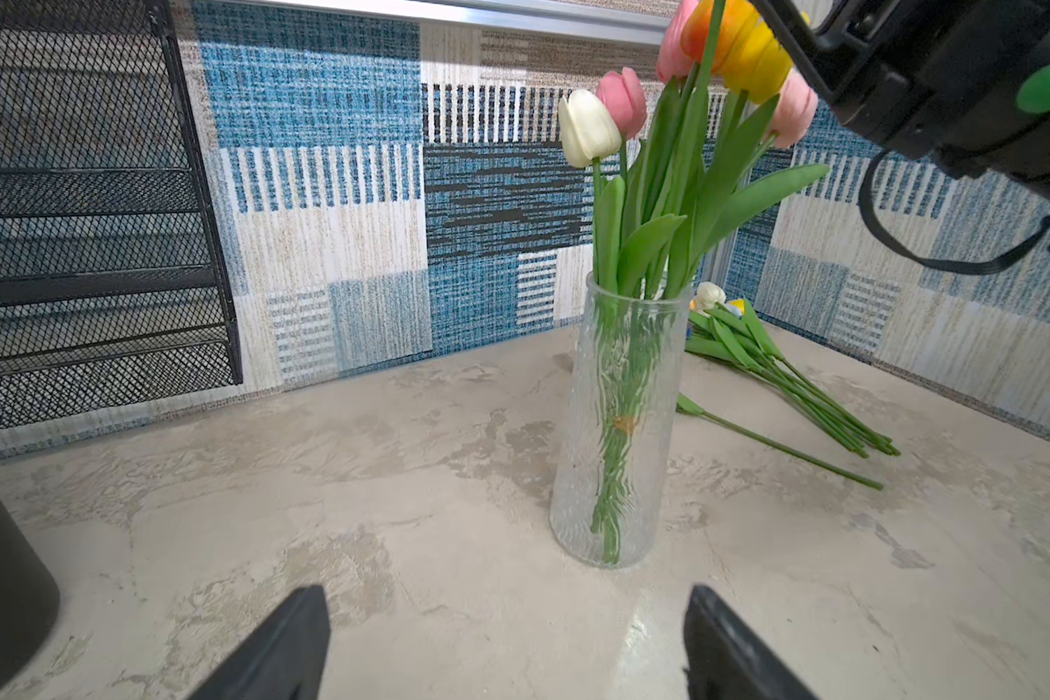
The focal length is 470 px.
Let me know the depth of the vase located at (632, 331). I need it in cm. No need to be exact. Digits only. 29
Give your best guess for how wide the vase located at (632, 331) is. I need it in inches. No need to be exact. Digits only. 3
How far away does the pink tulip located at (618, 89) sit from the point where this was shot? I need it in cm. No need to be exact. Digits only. 29
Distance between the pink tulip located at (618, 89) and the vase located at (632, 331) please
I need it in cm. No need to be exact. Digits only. 14
